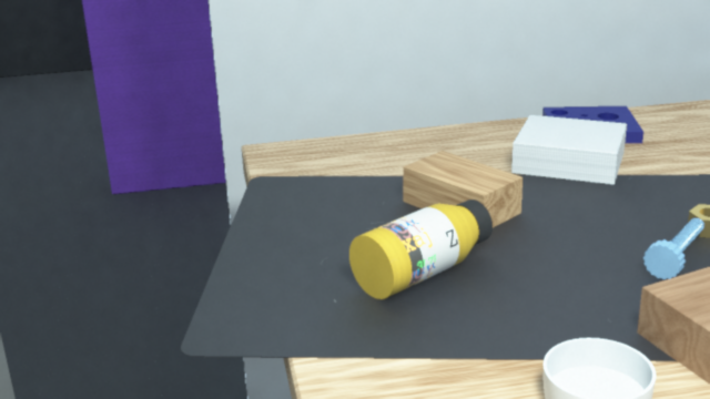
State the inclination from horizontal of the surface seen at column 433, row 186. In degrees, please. 90°.
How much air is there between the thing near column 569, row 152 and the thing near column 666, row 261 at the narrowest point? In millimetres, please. 98 millimeters.
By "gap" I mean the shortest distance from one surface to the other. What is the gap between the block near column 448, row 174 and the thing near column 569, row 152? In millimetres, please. 54 millimeters.
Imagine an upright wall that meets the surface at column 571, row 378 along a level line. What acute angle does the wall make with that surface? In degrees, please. 90°.
